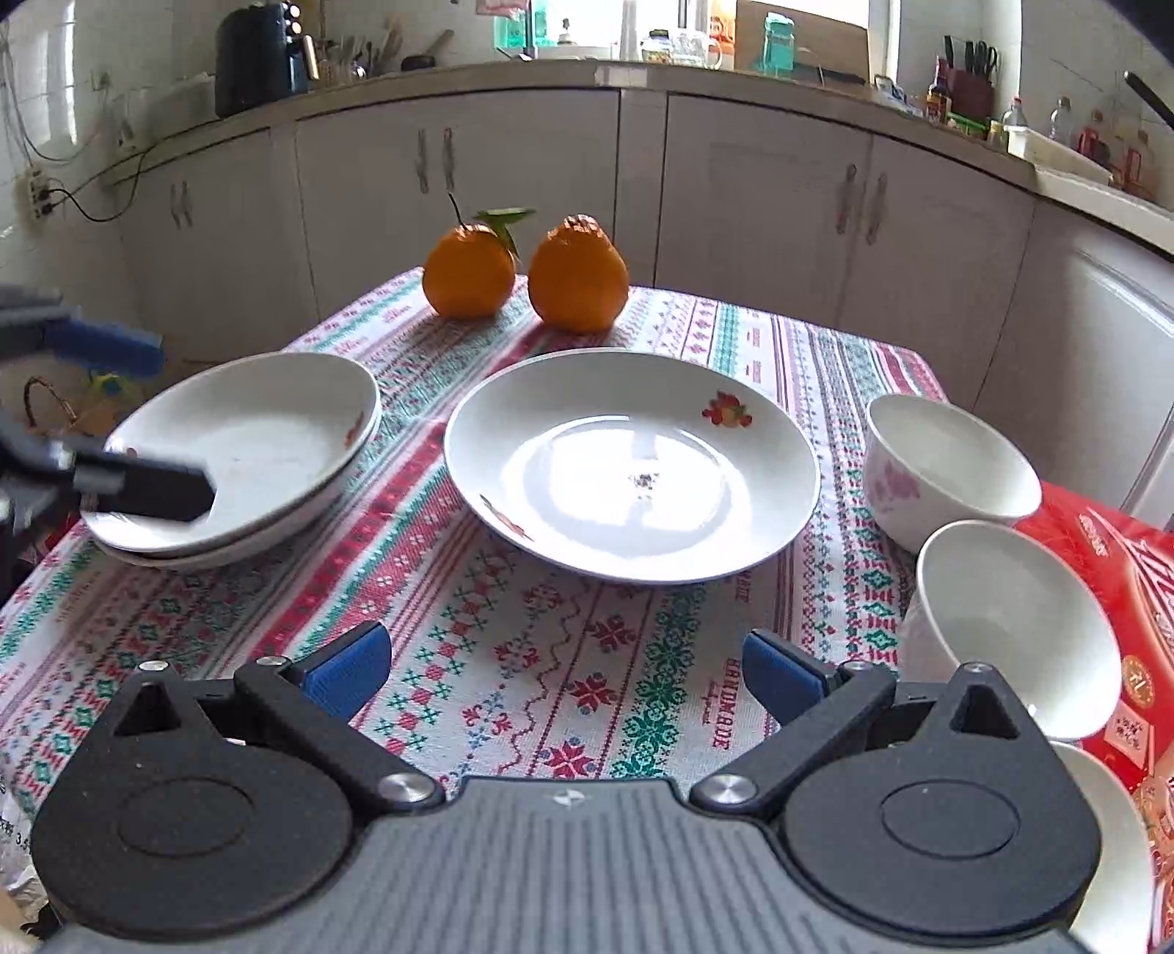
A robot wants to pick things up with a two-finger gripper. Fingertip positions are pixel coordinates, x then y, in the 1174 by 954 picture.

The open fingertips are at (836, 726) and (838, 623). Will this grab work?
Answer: No

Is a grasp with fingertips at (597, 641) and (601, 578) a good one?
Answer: Yes

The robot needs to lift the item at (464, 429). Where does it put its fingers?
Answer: [[439, 432], [546, 459]]

